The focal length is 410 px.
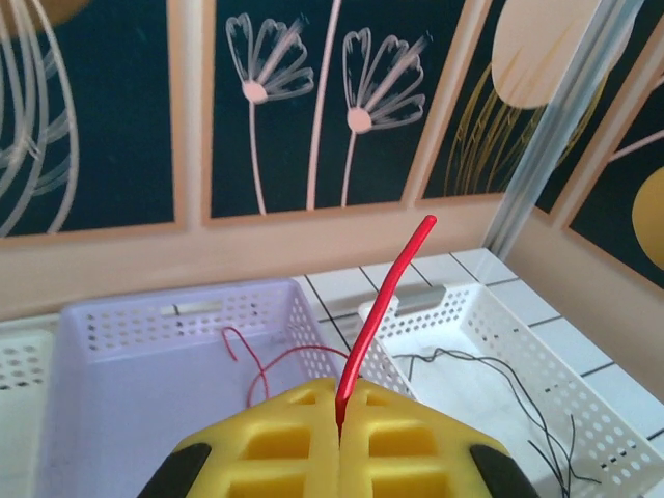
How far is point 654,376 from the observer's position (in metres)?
0.63

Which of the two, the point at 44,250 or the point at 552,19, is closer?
the point at 44,250

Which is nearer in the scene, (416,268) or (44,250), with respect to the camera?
(44,250)

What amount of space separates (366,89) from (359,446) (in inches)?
20.20

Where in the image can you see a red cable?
(380,298)

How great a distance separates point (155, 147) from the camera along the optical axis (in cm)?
44.5

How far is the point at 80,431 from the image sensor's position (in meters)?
0.39

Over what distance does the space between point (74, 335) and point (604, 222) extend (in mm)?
770

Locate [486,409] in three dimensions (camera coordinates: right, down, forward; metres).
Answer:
(0.192, 0.195, 0.503)

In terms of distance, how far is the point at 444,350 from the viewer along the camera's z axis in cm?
54.9

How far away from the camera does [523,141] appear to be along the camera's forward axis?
717mm

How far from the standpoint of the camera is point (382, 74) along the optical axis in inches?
20.27

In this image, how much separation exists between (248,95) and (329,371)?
1.031ft

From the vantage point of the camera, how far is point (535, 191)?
29.94 inches

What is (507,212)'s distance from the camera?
0.80 meters

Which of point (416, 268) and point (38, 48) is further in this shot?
point (416, 268)

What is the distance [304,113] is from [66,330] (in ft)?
1.15

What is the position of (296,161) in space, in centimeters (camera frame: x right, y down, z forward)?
(-4.4, -11.7, 53.5)
